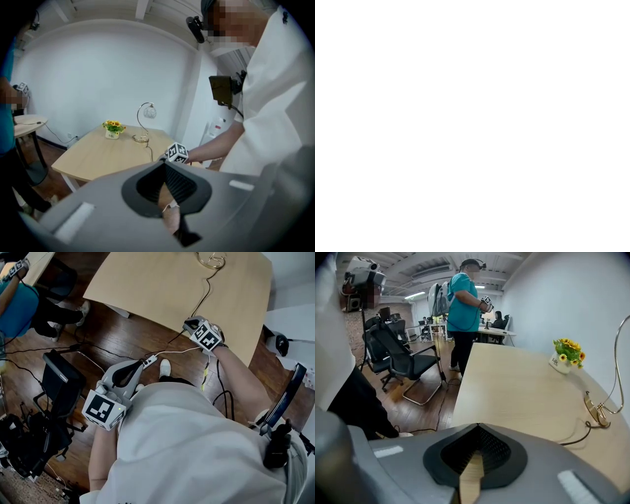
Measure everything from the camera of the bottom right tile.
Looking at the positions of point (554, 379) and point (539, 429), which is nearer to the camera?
point (539, 429)

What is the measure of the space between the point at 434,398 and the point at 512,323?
8.865ft

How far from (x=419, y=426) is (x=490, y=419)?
3.154 feet

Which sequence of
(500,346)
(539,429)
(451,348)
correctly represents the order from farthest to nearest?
1. (451,348)
2. (500,346)
3. (539,429)

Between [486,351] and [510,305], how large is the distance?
9.810 feet

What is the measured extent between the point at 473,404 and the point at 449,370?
155.7 cm

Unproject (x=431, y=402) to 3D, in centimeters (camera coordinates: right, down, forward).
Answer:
(-52.5, 30.6, 101.5)

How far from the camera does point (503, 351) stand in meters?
0.438

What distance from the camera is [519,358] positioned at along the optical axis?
37.1cm

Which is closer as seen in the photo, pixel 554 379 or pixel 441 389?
pixel 554 379

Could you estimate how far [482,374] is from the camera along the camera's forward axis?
251 millimetres

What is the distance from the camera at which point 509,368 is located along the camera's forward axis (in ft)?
0.946

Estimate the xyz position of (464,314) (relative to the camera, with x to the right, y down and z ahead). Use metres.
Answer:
(-0.086, -0.599, 0.701)

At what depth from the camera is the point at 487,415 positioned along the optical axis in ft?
0.475

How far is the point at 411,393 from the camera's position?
1.116 metres

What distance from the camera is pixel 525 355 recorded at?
0.420 metres

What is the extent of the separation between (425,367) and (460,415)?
895mm

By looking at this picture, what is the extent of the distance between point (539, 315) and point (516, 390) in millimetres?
1655

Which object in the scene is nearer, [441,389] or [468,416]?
[468,416]

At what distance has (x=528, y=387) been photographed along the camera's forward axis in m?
0.207

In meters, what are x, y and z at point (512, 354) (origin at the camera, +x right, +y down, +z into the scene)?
(0.204, -0.124, 0.407)

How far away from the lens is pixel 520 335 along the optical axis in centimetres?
168.4

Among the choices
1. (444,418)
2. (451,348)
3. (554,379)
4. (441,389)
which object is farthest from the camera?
(451,348)
